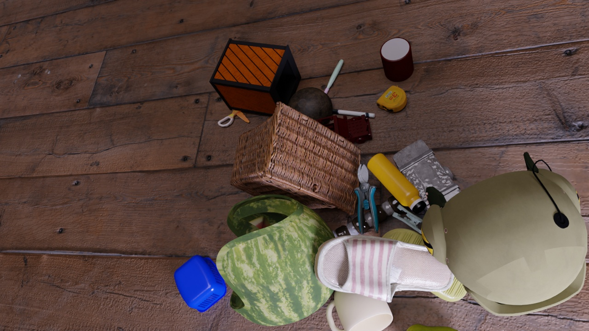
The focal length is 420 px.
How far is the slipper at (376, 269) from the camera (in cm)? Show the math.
Edge pixels: (316, 254), (452, 284)
Physical size across the line of sight ~ 24.8 cm
Size in the image = sqrt((452 - 316)**2 + (284 - 254)**2) = 139 px
Depth = focal length * physical size / size in the image = 420 * 24.8 / 139 = 74.9 cm
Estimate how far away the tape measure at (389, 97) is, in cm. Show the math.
Edge pixels: (401, 88), (380, 108)
Physical size across the line of sight ~ 7.1 cm
Size in the image = sqrt((401 - 380)**2 + (108 - 88)**2) = 29 px
Depth = focal length * physical size / size in the image = 420 * 7.1 / 29 = 102.8 cm
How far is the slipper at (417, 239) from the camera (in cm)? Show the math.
Edge pixels: (395, 229), (458, 300)
Physical size across the line of sight ~ 18.9 cm
Size in the image = sqrt((458 - 395)**2 + (300 - 229)**2) = 95 px
Depth = focal length * physical size / size in the image = 420 * 18.9 / 95 = 83.6 cm
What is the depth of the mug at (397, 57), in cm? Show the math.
Edge pixels: (397, 37), (397, 82)
Physical size across the line of sight ~ 11.1 cm
Size in the image = 82 - 37 = 45 px
Depth = focal length * physical size / size in the image = 420 * 11.1 / 45 = 103.6 cm
